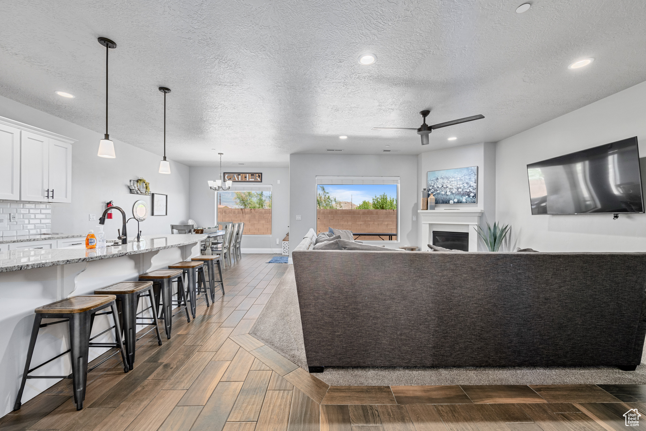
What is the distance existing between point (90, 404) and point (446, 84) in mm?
3765

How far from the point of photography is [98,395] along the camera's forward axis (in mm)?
1686

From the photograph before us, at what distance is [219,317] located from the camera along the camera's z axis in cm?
303

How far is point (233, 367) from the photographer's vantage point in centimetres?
202

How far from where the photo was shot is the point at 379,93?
3084 millimetres

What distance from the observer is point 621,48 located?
2213 millimetres

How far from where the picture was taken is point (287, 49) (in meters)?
2.22

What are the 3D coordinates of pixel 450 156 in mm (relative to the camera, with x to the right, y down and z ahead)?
(2573, -1199, 5645)

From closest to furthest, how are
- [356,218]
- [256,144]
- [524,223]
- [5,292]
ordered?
[5,292], [524,223], [256,144], [356,218]

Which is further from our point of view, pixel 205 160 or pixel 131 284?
pixel 205 160

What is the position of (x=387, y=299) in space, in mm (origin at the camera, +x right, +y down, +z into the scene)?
(432, 562, 1862)

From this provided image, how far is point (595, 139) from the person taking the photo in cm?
326

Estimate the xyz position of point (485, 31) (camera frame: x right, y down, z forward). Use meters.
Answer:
(1.17, -1.33, 2.01)

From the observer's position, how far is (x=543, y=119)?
3896mm

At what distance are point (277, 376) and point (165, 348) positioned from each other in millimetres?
1065

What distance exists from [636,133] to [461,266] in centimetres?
272

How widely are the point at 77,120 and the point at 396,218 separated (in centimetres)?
589

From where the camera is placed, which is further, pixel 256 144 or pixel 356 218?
pixel 356 218

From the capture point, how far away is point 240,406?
1.60m

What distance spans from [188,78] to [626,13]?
11.2 feet

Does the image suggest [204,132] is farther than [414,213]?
No

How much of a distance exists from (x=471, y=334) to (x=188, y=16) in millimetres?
2845

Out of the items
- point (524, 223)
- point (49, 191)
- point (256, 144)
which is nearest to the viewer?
point (49, 191)
